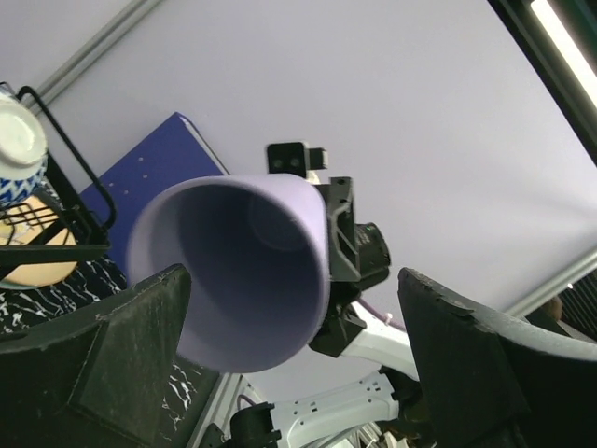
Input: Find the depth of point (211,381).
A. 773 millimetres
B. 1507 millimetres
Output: A. 773 millimetres
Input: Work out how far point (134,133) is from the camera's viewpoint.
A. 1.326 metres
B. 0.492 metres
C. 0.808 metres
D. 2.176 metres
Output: C. 0.808 metres
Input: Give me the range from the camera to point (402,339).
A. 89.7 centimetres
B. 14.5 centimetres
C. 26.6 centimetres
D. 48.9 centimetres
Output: D. 48.9 centimetres
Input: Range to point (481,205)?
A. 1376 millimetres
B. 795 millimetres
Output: B. 795 millimetres
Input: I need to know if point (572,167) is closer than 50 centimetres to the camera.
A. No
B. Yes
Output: A. No
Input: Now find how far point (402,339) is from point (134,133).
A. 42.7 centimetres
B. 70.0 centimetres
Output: B. 70.0 centimetres
